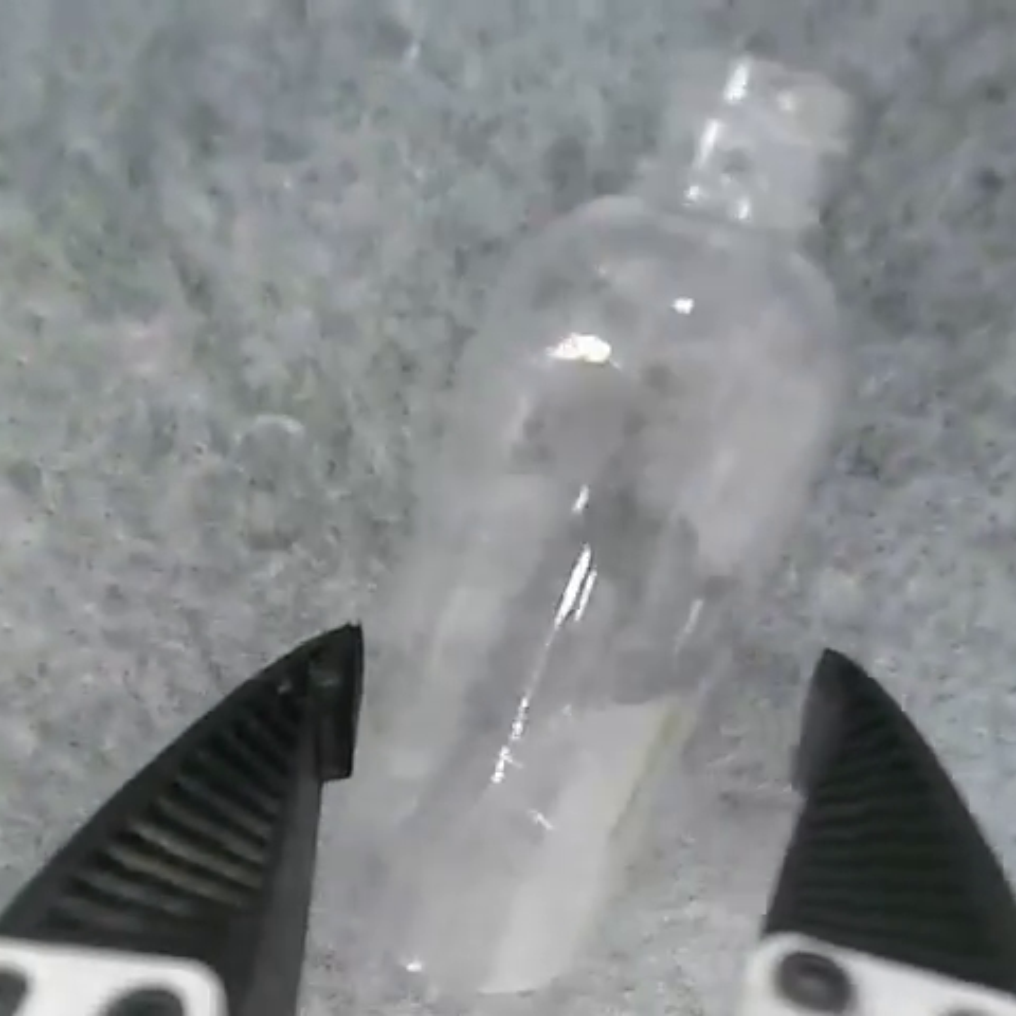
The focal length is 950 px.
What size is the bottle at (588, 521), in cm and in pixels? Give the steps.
Physical span ≈ 15.5 cm
Opposite edges: (385, 947), (803, 73)
Apparent span = √((803 - 385)² + (947 - 73)²) = 969 px
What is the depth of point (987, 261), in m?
0.128
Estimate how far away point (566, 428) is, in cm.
13.0
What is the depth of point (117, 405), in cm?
13.5
